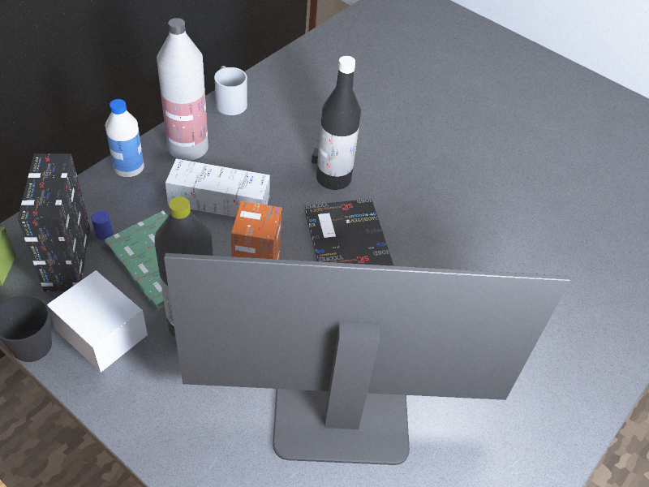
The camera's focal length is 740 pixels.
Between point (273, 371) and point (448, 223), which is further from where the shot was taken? point (448, 223)
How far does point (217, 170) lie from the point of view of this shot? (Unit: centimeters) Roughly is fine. 149
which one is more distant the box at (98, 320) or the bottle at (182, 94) bottle
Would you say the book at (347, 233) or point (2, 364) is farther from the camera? point (2, 364)
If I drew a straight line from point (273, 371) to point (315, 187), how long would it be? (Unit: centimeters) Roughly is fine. 54
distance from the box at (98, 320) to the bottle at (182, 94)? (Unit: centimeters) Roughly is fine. 49
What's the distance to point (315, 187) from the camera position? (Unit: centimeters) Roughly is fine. 157
